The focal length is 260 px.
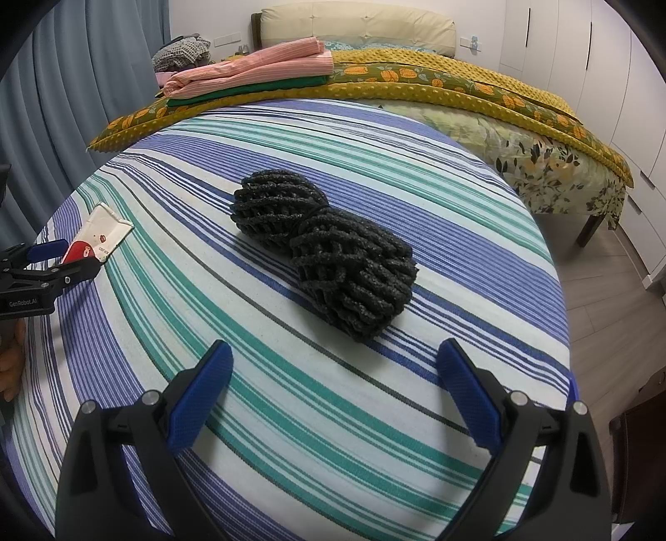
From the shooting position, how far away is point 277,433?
3.66 inches

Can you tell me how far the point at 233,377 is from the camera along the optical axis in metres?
0.108

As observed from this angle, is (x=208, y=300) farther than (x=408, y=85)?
No

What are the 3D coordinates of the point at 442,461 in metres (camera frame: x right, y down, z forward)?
(0.048, 0.081, 0.082)

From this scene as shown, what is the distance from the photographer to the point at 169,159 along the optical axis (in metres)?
0.262

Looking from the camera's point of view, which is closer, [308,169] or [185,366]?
[185,366]

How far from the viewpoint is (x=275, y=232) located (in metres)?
0.134

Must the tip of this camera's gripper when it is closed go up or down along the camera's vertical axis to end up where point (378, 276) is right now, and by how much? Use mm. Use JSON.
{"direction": "up", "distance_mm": 36}

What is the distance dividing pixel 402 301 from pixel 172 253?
0.514ft

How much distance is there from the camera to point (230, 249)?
15.8cm

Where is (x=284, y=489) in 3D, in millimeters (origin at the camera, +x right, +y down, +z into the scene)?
(-20, 89, 77)

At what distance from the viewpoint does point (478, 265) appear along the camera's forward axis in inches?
5.79

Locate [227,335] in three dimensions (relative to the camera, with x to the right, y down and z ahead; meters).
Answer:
(-0.054, 0.031, 0.121)

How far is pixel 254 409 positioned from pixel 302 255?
7.4cm

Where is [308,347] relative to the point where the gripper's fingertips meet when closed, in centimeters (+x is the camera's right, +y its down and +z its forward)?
(-1.3, -0.2, -1.1)

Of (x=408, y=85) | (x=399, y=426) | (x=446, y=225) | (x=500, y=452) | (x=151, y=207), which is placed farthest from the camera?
(x=408, y=85)

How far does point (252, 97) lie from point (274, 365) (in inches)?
19.43

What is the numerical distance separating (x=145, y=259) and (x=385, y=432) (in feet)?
0.630

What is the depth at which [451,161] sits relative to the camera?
0.233 m

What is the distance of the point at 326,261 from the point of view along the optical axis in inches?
4.20

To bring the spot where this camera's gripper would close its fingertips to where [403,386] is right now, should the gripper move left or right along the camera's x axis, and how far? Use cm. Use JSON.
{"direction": "right", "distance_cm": 3.1}

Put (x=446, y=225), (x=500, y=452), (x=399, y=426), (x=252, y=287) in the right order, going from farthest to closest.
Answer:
(x=446, y=225), (x=252, y=287), (x=399, y=426), (x=500, y=452)

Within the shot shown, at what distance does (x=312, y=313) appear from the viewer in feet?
0.424

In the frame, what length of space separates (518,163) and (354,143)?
0.512 m

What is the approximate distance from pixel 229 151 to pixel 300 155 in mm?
90

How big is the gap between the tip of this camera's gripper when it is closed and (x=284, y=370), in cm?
3.0
